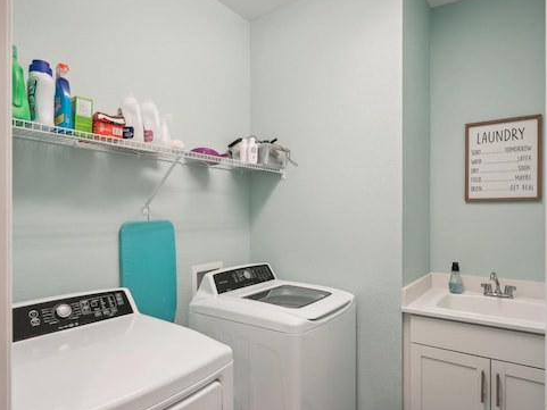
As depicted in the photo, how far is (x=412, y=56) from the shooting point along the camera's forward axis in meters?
2.10

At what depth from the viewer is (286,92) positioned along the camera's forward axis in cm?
241

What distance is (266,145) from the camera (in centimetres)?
225

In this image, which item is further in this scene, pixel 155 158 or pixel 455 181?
pixel 455 181

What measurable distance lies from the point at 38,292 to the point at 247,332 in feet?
3.02

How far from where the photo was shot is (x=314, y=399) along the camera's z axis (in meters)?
1.54

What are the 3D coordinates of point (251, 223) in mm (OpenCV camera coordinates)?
(-162, 142, 2558)

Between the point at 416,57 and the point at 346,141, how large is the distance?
714mm

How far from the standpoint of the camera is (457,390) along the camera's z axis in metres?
1.72

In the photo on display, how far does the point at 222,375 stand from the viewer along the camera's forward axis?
113cm

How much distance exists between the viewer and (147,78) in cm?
190

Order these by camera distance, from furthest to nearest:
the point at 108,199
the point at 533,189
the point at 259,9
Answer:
the point at 259,9 → the point at 533,189 → the point at 108,199

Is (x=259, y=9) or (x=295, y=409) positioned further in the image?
(x=259, y=9)

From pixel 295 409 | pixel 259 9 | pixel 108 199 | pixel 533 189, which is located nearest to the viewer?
pixel 295 409

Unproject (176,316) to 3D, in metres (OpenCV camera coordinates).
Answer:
(-0.58, 0.67, 2.02)

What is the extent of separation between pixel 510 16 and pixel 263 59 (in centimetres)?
164

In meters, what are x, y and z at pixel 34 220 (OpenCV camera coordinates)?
(-1.00, 0.07, 1.44)

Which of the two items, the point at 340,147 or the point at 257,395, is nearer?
the point at 257,395

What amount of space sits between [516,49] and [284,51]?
1.50 m

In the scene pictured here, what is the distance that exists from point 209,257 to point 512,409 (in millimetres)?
1823

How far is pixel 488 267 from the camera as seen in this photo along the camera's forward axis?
2.24m

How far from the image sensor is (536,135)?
211cm

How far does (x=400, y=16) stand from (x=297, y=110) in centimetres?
80
